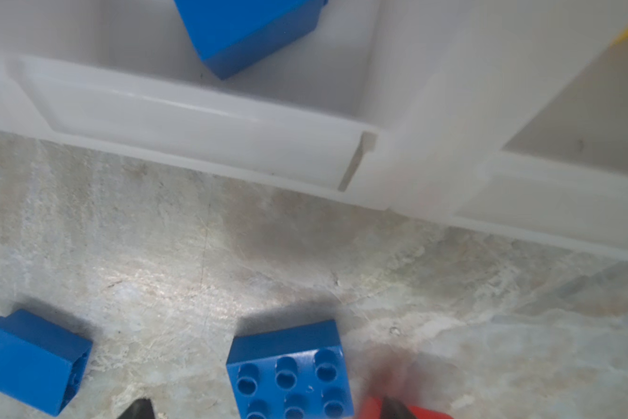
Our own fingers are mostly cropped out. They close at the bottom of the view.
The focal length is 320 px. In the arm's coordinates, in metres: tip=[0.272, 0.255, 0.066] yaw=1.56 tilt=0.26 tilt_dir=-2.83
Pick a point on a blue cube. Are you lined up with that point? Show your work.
Blue cube: at (250, 0)
Where the gripper would land: (272, 342)
Gap right in the picture ≈ -0.004 m
Gap up in the picture ≈ 0.109 m
Picture right, in the arm's axes = (cos(yaw), sin(yaw)) = (cos(1.56), sin(1.56)) = (0.011, 1.000)
Picture up, in the arm's axes = (-sin(yaw), cos(yaw)) = (-1.000, 0.011)
Move = gap right × picture right + gap up × picture up = -0.004 × (0.011, 1.000) + 0.109 × (-1.000, 0.011) = (-0.109, -0.003) m
New position = tip + move = (0.272, 0.255) + (-0.109, -0.003) = (0.163, 0.252) m
Length of the move = √((-0.109)² + (-0.003)²) = 0.109 m
Lined up (within 0.02 m)? 0.109 ≥ 0.02, so no
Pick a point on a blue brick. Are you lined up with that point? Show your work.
Blue brick: at (33, 360)
Where the gripper would land: (272, 342)
Gap right in the picture ≈ -0.107 m
Gap up in the picture ≈ -0.012 m
Picture right, in the arm's axes = (cos(yaw), sin(yaw)) = (cos(1.56), sin(1.56)) = (0.011, 1.000)
Picture up, in the arm's axes = (-sin(yaw), cos(yaw)) = (-1.000, 0.011)
Move = gap right × picture right + gap up × picture up = -0.107 × (0.011, 1.000) + (-0.012) × (-1.000, 0.011) = (0.011, -0.107) m
New position = tip + move = (0.272, 0.255) + (0.011, -0.107) = (0.283, 0.148) m
Length of the move = √(0.011² + (-0.107)²) = 0.108 m
Lined up (within 0.02 m)? 0.108 ≥ 0.02, so no
